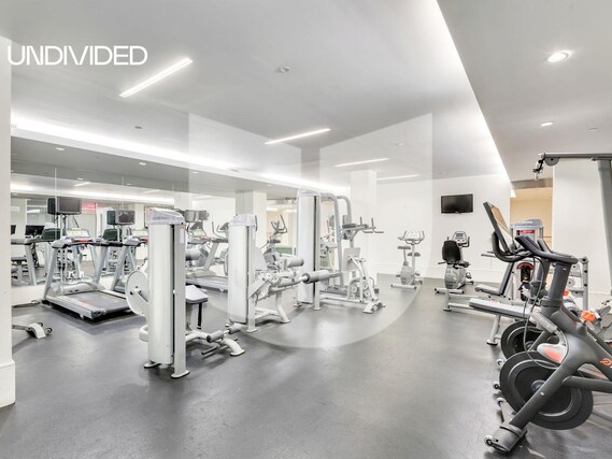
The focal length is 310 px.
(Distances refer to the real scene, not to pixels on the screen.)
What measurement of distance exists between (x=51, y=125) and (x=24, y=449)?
4.37 meters

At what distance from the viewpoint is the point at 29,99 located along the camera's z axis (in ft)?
12.0

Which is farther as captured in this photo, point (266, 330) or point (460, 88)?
point (266, 330)

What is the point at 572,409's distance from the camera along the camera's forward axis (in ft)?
5.74

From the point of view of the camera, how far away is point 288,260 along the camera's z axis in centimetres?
459

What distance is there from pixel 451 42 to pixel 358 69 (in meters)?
0.78

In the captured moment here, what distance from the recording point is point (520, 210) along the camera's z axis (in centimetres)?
1277

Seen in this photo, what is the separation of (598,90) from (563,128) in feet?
3.87

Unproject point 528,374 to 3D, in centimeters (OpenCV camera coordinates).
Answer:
(140, 91, 192)

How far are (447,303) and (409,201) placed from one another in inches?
191

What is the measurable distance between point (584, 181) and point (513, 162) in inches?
44.8

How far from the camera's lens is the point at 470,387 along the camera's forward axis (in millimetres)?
2438

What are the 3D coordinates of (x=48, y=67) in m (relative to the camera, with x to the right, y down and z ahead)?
(-2.35, -1.49, 2.87)

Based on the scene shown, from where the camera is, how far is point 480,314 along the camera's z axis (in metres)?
4.63

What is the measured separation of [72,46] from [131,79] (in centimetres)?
56

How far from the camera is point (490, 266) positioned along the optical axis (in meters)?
7.85

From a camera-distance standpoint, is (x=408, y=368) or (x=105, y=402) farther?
(x=408, y=368)

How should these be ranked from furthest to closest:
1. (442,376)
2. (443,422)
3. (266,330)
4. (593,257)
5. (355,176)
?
(355,176), (593,257), (266,330), (442,376), (443,422)

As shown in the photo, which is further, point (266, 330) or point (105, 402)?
point (266, 330)

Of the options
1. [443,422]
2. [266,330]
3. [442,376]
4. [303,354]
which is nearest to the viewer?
[443,422]

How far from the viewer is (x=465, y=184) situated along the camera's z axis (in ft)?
27.3

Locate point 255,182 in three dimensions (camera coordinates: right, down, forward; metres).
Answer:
(-1.31, -1.24, 8.11)

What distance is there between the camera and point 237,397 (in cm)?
230
